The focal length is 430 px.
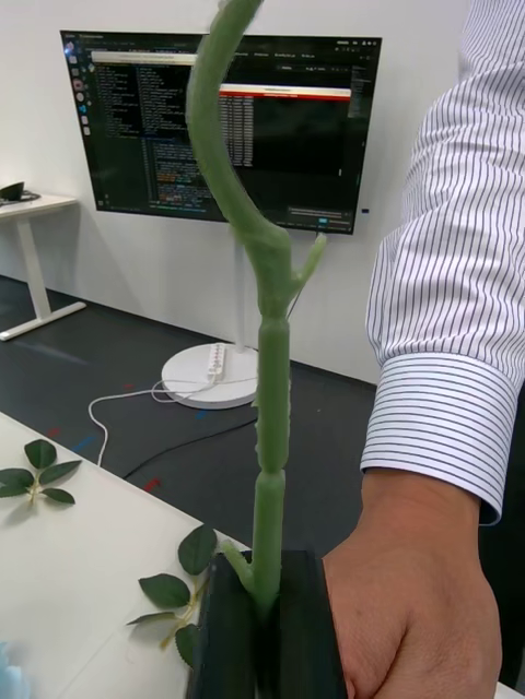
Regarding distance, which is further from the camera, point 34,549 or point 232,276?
point 232,276

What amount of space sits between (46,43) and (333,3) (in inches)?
58.90

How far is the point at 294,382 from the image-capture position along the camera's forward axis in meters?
2.12

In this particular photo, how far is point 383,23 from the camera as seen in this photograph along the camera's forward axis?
1478 mm

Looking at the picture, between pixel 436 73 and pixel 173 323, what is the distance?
1782 millimetres

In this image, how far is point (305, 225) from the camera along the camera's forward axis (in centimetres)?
172.3

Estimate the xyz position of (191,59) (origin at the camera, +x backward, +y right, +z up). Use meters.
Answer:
(-1.448, -0.222, 0.995)

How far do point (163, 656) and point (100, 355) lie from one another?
211.7cm

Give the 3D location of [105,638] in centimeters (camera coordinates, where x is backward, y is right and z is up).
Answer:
(-39.6, -14.1, -26.8)

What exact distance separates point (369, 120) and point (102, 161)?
1.05m

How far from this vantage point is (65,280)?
2950mm

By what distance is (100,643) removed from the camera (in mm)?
393

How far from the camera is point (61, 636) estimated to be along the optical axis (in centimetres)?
39.8

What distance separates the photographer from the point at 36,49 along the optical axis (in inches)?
85.77

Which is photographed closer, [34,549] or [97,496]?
[34,549]

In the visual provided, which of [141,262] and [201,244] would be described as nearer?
[201,244]

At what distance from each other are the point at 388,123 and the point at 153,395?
1505 millimetres

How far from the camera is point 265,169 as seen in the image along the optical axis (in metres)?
1.62

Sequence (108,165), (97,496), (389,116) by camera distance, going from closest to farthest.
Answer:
(97,496), (389,116), (108,165)

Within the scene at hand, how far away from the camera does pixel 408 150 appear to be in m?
1.60

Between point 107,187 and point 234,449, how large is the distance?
1.21 m

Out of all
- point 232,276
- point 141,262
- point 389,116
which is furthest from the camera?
point 141,262

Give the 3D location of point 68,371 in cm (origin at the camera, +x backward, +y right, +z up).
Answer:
(-219.6, -96.7, -10.7)
